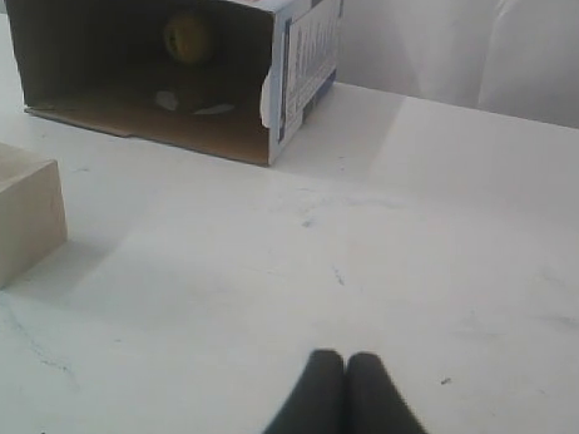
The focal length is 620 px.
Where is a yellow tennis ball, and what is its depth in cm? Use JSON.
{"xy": [186, 37], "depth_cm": 67.3}
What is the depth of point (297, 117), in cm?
58.8
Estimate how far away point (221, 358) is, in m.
0.35
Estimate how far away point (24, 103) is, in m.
0.58
